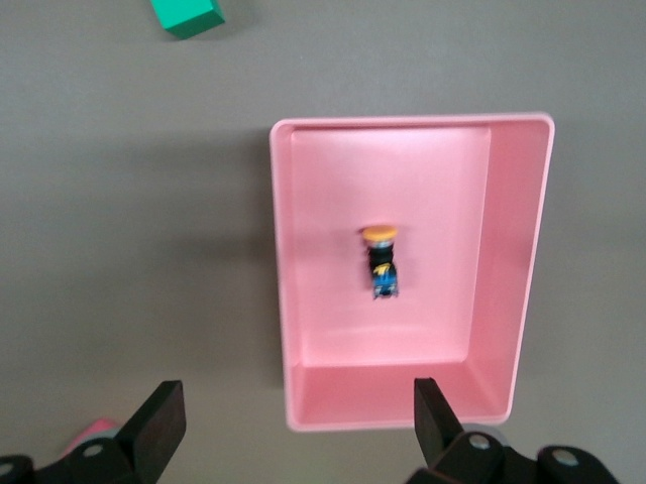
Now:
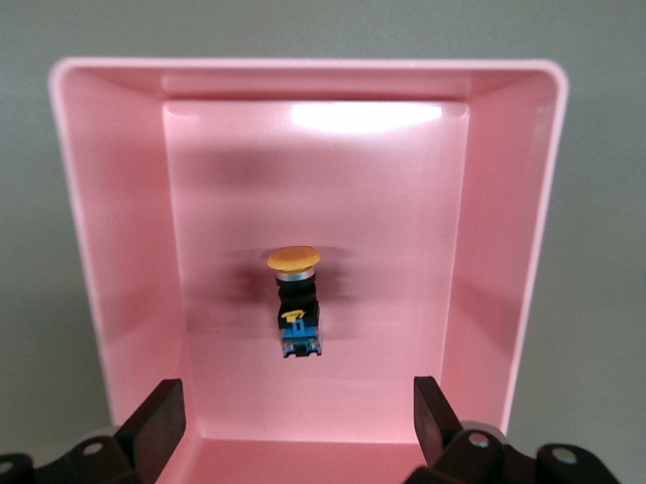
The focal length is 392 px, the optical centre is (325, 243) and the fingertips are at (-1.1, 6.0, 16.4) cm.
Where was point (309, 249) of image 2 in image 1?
[388, 226]
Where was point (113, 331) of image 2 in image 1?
[286, 272]
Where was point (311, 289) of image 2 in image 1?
[390, 252]
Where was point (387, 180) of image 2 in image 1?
[437, 180]
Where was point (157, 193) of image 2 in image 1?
[291, 187]
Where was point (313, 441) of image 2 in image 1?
[387, 363]
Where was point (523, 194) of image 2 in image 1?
[530, 187]
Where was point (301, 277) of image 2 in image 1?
[384, 245]
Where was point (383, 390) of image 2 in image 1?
[435, 321]
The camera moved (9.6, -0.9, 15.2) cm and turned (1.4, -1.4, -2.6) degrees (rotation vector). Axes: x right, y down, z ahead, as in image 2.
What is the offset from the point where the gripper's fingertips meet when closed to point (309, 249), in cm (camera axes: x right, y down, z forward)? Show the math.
Same point in image 1: (388, 226)
Lens distortion: small
With the camera's turn undone = (388, 226) rotated by (-1.4, 1.4, 2.6) degrees = (398, 239)
Shift in x = 398 − 309 = 89 px
Pixels from centre = 398 − 325 = 73 px
Depth = (focal length × move right − pixels from centre × move ahead) ÷ shift = (392 × 9.6 − 73 × 15.2) ÷ 89 = (3763.2 − 1109.6) ÷ 89 = 2653.6 ÷ 89 = 29.8 cm
Right of the camera = (x − centre x) × depth ÷ focal length = (309 − 325) × 29.8 ÷ 392 = -1.2 cm
Down from the camera = (y − centre y) × depth ÷ focal length = (249 − 243) × 29.8 ÷ 392 = 0.5 cm
From the fingertips = (right, down, depth) − fingertips = (-1.2, 0.5, 29.8) − (-1.1, 6.0, 16.4) = (-0.1, -5.5, 13.4) cm
Would the fingertips close on that exact spot? no
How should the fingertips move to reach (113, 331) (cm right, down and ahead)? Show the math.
Same point in image 1: (286, 272)
Lens distortion: small
With the camera's turn undone = (286, 272) rotated by (-1.4, 1.4, 2.6) degrees = (294, 280)
Shift in x = 294 − 113 = 181 px
Pixels from centre = 294 − 325 = -31 px
Depth = (focal length × move right − pixels from centre × move ahead) ÷ shift = (392 × 9.6 − (-31) × 15.2) ÷ 181 = (3763.2 − (-471.2)) ÷ 181 = 4234.4 ÷ 181 = 23.4 cm
Right of the camera ≈ -12.8 cm
Down from the camera ≈ 5.3 cm
From the fingertips = (right, down, depth) − fingertips = (-12.8, 5.3, 23.4) − (-1.1, 6.0, 16.4) = (-11.7, -0.7, 7.0) cm
Would the fingertips close on that exact spot? no
